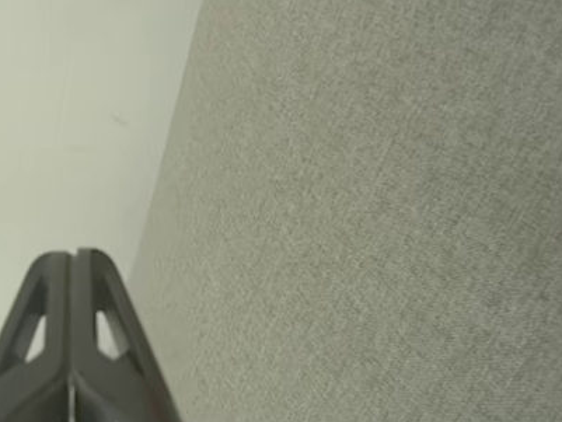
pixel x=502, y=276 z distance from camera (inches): 7.6
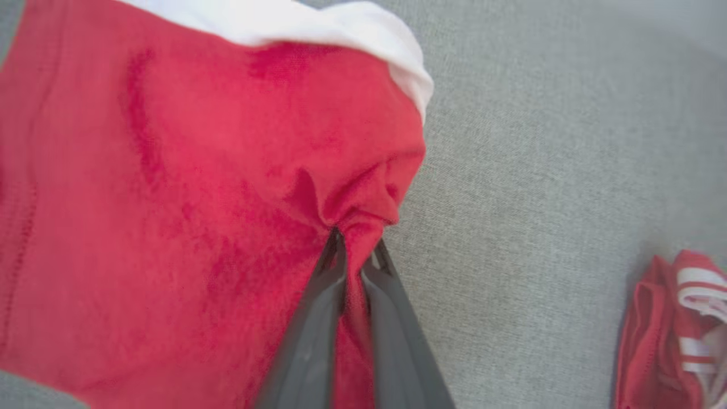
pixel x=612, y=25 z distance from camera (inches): 7.7
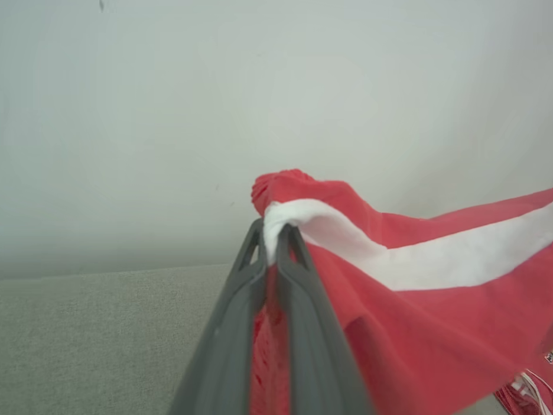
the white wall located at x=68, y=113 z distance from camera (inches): 12.3
